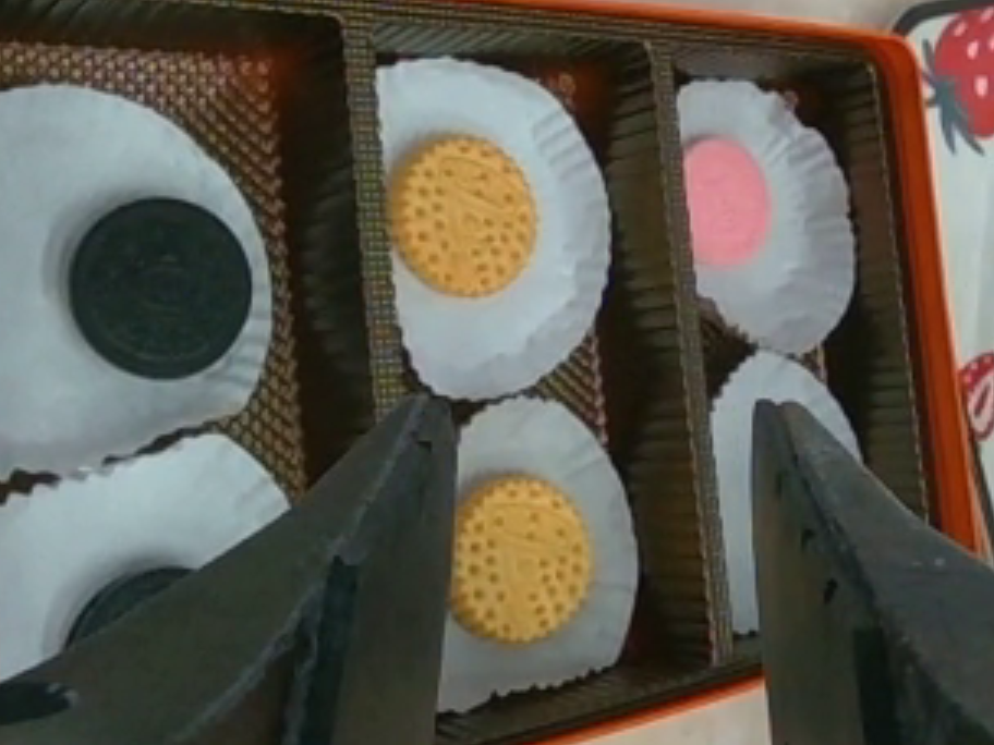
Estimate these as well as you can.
Prompt: Scanning the image column by column from left to right, which do you reach first, the pink cookie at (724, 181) or the black disc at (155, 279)?
Response: the black disc

Prompt: To shift the view from the black disc toward the pink cookie, should the camera pan left or right?
Response: right

